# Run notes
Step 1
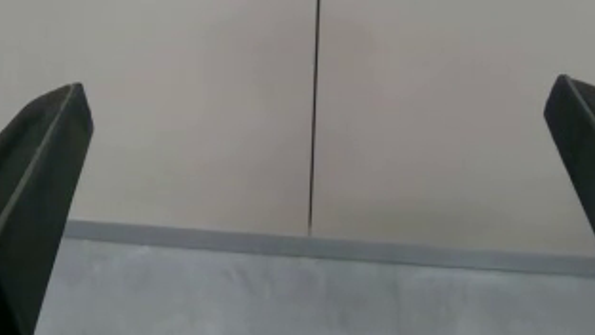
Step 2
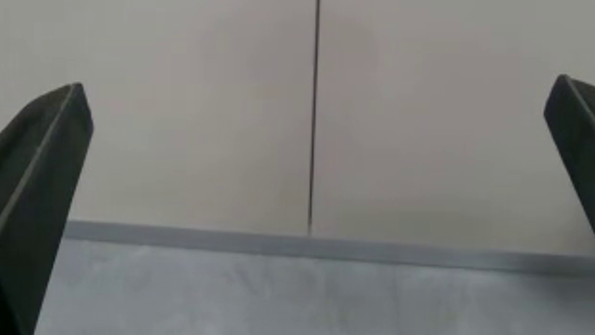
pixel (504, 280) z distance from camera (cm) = 87.4
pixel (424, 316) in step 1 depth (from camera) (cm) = 83.4
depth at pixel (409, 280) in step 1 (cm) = 87.3
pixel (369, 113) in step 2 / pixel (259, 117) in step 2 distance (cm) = 11.6
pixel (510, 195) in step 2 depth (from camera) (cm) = 70.6
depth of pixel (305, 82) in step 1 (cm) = 61.6
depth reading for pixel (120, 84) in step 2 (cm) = 63.2
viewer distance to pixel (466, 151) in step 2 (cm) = 66.4
